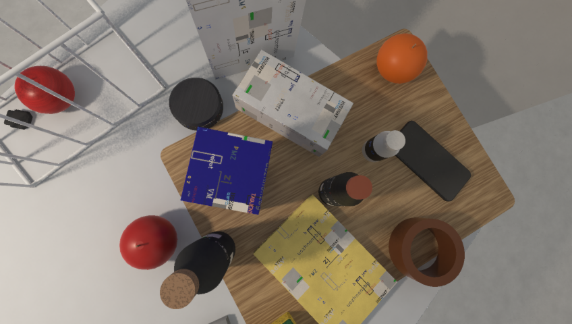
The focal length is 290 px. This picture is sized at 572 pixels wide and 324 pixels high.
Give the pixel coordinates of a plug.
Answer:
(19,116)

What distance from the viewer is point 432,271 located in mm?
490

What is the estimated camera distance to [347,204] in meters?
0.40

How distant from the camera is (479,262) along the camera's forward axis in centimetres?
145.3

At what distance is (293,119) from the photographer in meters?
0.45

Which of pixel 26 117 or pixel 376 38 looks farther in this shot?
pixel 376 38

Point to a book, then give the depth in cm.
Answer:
[324,266], 47.5 cm

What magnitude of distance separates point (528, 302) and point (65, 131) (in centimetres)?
198.3

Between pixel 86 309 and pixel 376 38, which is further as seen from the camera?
pixel 376 38

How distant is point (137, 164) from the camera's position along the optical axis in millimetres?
492

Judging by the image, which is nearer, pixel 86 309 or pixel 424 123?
pixel 86 309

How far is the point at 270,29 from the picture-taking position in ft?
1.41

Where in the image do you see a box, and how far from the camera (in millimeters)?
(291, 103), 458 millimeters

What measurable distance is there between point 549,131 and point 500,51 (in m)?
1.35

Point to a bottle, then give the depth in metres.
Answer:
[345, 190], 0.382 metres

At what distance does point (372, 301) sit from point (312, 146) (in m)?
0.27

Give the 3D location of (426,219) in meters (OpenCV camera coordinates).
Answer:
(0.227, 0.093, 0.470)

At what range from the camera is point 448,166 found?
1.733 feet

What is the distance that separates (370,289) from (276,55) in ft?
1.40

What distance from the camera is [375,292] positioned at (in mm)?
475

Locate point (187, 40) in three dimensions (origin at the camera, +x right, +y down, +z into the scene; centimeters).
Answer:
(-17.8, -22.0, 53.0)
